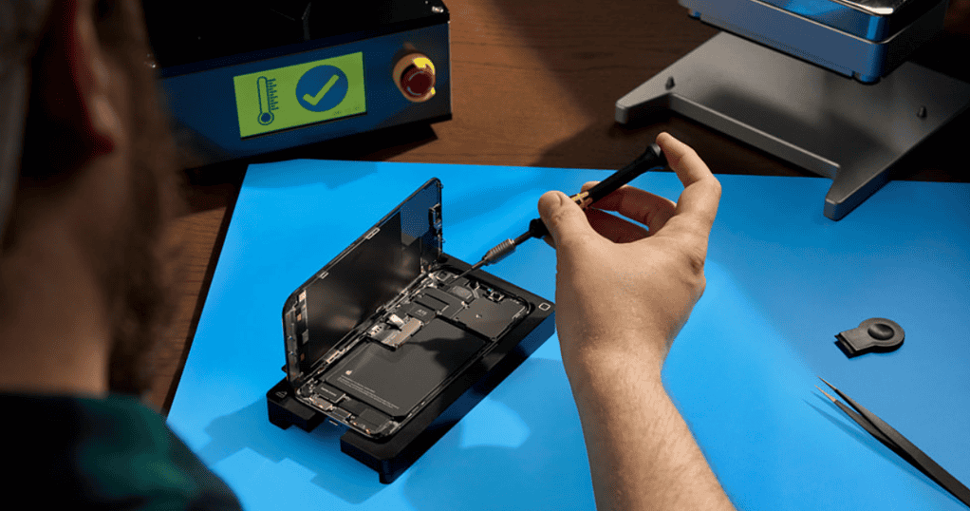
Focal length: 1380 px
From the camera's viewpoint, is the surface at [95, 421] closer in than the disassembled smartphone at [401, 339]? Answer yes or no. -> yes
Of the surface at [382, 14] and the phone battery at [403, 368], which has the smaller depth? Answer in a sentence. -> Looking at the surface at [382, 14] and the phone battery at [403, 368], the camera sits closer to the phone battery at [403, 368].
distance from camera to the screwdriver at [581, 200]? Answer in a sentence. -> The screwdriver at [581, 200] lies at roughly 32.5 inches from the camera.
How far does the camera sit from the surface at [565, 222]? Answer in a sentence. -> The surface at [565, 222] has a depth from the camera of 30.3 inches.
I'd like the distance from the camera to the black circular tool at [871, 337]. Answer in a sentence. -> The depth of the black circular tool at [871, 337] is 32.7 inches.
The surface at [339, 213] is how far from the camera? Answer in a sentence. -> The distance between the lens and the surface at [339, 213] is 36.1 inches.
